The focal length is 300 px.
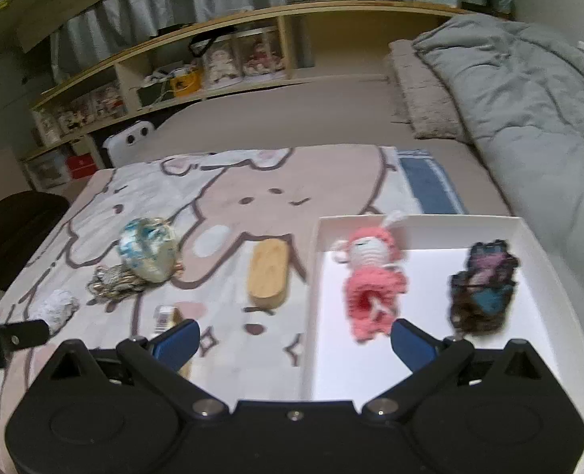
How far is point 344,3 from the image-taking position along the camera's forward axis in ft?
2.435

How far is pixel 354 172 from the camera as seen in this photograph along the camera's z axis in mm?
484

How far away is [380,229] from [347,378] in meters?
0.160

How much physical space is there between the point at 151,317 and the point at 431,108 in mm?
701

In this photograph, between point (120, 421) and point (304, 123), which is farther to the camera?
point (304, 123)

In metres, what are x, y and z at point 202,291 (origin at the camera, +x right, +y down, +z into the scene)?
(-0.110, 0.066, 0.349)

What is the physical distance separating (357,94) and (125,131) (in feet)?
2.869

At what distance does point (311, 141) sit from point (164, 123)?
58.1 centimetres

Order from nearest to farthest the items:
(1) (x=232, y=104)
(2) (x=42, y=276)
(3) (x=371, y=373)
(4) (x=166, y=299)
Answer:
1. (3) (x=371, y=373)
2. (4) (x=166, y=299)
3. (2) (x=42, y=276)
4. (1) (x=232, y=104)

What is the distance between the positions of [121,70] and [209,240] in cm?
107.2

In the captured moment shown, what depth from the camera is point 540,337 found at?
225 mm

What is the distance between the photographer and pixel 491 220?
0.310m

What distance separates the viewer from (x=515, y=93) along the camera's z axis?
42.3cm

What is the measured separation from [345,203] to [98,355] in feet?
1.309

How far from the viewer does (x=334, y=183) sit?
0.474 metres

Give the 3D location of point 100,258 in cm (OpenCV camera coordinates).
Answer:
(-31.4, 3.3, 41.3)

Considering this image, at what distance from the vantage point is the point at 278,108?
82.0cm

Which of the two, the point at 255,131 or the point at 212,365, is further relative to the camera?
the point at 255,131

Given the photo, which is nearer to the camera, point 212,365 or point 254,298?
point 212,365

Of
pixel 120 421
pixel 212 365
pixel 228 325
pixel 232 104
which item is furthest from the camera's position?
pixel 232 104

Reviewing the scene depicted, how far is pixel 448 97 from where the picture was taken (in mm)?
586

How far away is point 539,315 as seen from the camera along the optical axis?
0.243 m

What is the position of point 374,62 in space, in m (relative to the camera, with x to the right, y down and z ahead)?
(0.346, -0.750, 1.079)
